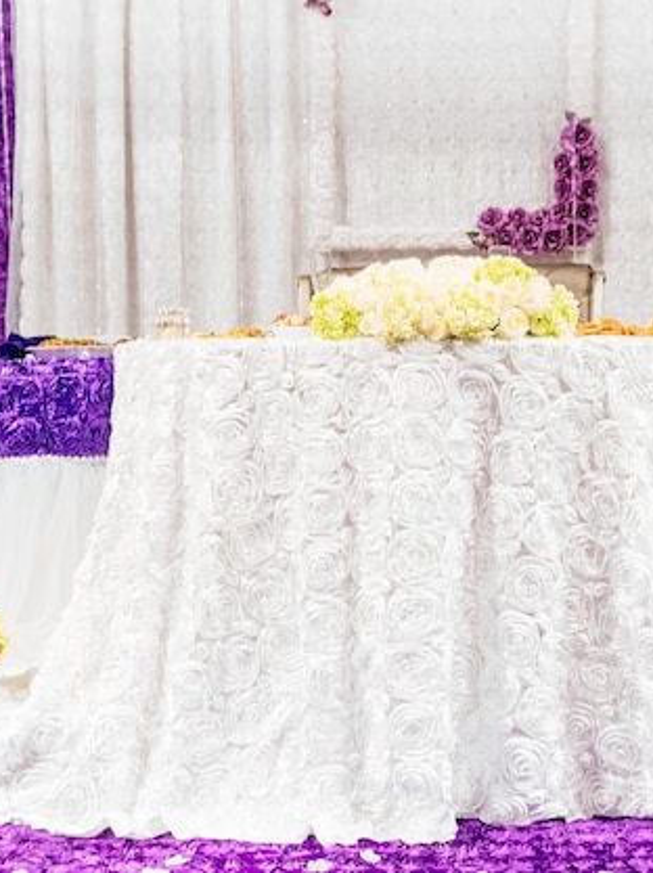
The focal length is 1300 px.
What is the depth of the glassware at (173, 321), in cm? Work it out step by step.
Edge pixels: (154, 322), (191, 322)
Real span ≈ 8.2 cm
Span in the image = 191 − 154 = 37 px
Depth = focal length × real span ÷ span in the image = 1300 × 8.2 ÷ 37 = 288.1 cm
